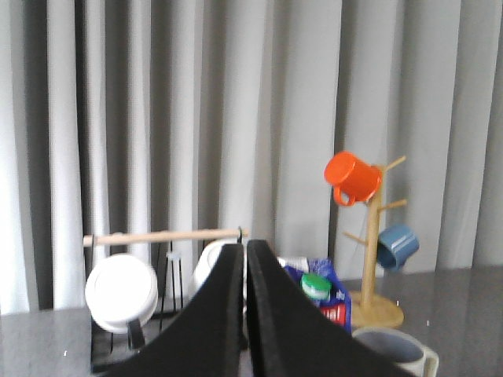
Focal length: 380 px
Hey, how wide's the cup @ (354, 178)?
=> 9.1 centimetres
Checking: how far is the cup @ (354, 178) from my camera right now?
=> 63.3 centimetres
